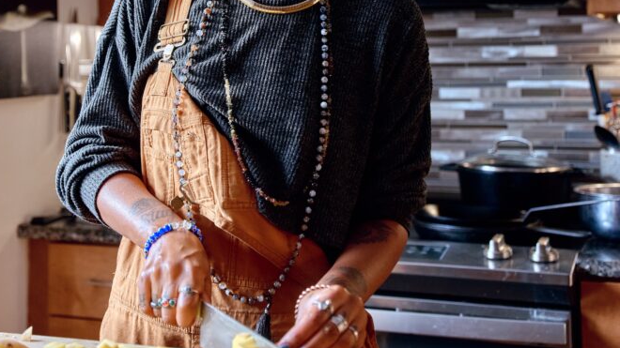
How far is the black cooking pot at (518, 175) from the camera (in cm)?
224.4
